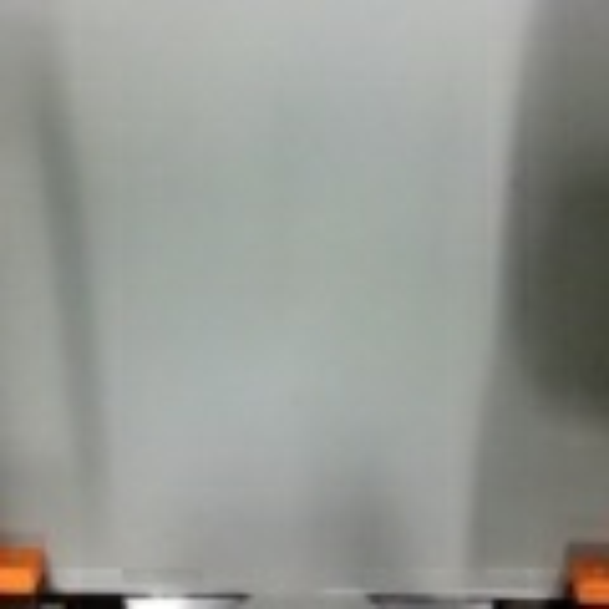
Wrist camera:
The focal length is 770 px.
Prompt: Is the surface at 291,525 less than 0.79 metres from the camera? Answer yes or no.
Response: Yes

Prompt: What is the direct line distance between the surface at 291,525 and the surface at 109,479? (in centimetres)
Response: Around 9.2 centimetres.

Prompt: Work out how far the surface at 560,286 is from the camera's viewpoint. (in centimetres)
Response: It's 32.8 centimetres away.

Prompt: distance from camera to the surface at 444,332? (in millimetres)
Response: It's roughly 337 millimetres from the lens.

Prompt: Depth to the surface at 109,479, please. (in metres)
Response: I'd estimate 0.374 metres.

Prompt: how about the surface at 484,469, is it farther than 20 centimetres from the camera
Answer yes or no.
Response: Yes

